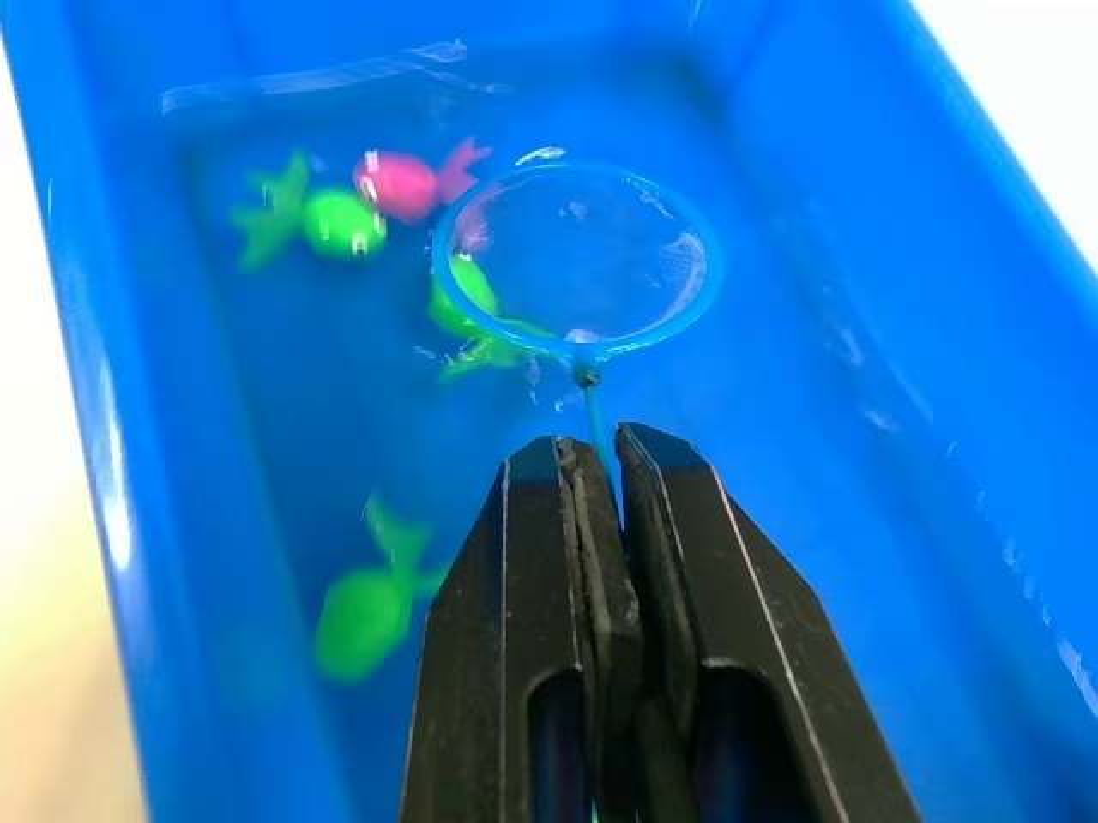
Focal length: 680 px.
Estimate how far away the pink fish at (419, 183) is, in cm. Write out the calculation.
Actual size ~ 3.3 cm
Endpoints: (360, 192), (473, 176)
Size in the image = sqrt((473 - 360)**2 + (192 - 176)**2) = 114 px
Depth = focal length * actual size / size in the image = 680 * 3.3 / 114 = 19.7 cm
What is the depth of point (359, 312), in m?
0.175
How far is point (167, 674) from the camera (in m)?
0.087
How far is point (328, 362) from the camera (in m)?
0.169
